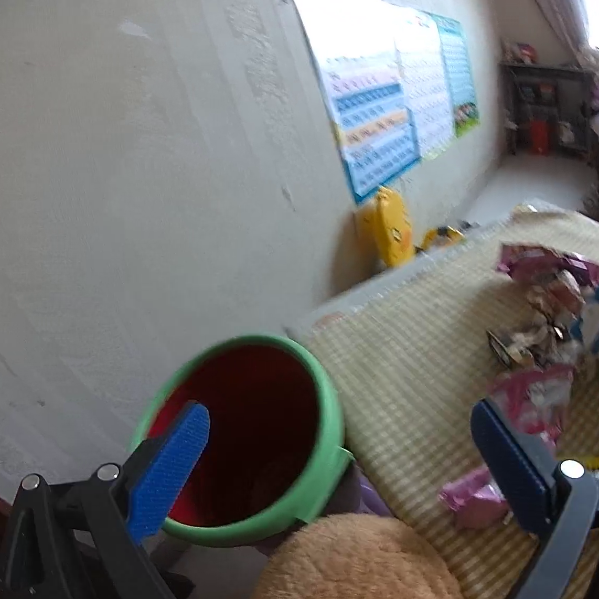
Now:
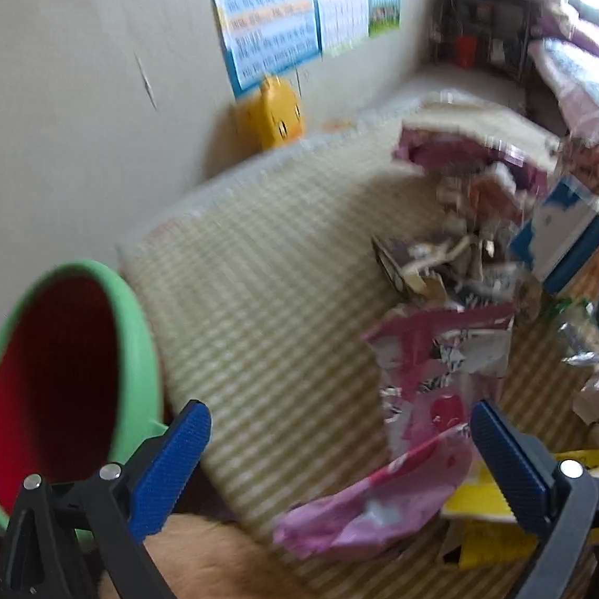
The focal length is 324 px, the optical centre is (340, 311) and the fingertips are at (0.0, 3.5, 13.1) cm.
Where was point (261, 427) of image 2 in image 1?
[417, 450]
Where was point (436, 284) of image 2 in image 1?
[528, 356]
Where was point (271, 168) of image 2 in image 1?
[409, 279]
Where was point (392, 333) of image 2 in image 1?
[501, 388]
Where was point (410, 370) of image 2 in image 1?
[513, 409]
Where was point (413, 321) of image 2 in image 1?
[514, 379]
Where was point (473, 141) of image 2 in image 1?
[550, 253]
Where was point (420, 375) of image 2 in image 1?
[519, 412]
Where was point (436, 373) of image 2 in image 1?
[529, 410]
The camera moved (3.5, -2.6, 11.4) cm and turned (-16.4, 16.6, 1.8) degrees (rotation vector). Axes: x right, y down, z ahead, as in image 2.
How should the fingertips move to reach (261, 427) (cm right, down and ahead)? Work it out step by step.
In image 1: (417, 450)
Lens distortion: too large to triangulate
Estimated depth: about 17.3 cm
Right of the camera: about -4.5 cm
Down from the camera: about 6.6 cm
From the fingertips = (right, down, depth) - fingertips = (-4.5, 6.6, 17.3) - (0.0, 3.5, 13.1) = (-4.5, 3.1, 4.2) cm
Would the fingertips close on that exact spot? no
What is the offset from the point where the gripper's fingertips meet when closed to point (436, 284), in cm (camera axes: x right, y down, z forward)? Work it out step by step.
In image 1: (528, 356)
Lens distortion: too large to triangulate
Estimated depth: about 15.5 cm
Right of the camera: about 4.7 cm
Down from the camera: about -1.4 cm
From the fingertips = (right, down, depth) - fingertips = (4.7, -1.4, 15.5) - (0.0, 3.5, 13.1) = (4.7, -4.9, 2.4) cm
Would the fingertips close on that exact spot? no
